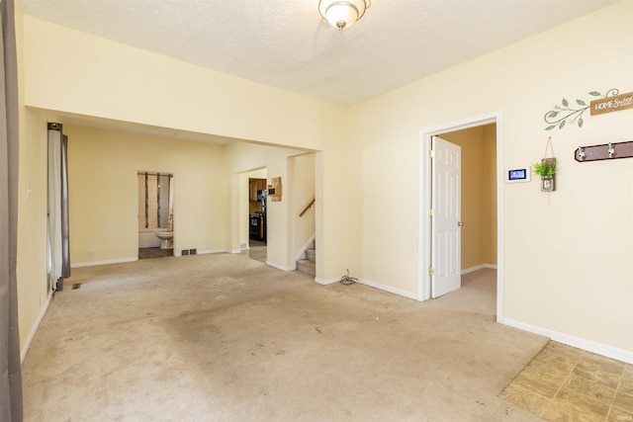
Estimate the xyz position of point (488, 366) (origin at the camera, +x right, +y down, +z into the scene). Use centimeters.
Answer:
(129, 116, 221)

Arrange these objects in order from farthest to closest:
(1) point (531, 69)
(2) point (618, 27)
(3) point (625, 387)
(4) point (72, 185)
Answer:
(4) point (72, 185) → (1) point (531, 69) → (2) point (618, 27) → (3) point (625, 387)

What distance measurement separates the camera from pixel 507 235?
2.93 meters

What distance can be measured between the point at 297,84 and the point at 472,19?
2.01 m

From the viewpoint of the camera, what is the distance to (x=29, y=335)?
2.57 metres

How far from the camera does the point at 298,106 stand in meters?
4.09

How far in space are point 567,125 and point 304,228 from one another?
4.14 m

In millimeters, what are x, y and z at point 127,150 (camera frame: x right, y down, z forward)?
(-4056, -1292, 6305)

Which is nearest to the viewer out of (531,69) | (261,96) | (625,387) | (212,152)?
(625,387)

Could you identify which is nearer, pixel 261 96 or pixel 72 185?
pixel 261 96

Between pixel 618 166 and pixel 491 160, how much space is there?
3.49 meters

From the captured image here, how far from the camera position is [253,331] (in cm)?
281

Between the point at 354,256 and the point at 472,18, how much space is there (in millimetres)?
3255

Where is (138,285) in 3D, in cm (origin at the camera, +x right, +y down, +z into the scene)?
(-267, 111, 442)

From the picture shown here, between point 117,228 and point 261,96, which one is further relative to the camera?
point 117,228

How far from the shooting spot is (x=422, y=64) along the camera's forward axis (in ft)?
10.6

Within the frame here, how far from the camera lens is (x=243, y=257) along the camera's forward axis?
22.6ft

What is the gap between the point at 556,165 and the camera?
103 inches

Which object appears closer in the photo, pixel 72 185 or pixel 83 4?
pixel 83 4

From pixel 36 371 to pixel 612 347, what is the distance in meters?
4.37

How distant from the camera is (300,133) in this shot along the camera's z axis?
4.12m

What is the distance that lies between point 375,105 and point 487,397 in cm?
361

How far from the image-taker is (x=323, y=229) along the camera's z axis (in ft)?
14.6
